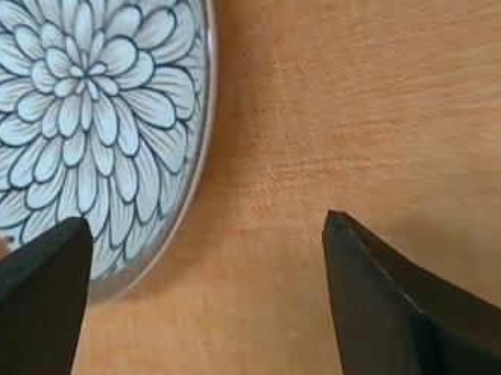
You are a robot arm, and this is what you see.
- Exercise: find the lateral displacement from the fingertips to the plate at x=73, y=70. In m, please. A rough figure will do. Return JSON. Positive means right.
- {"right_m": -0.07}
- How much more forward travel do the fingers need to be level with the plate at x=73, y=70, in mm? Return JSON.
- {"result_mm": 129}
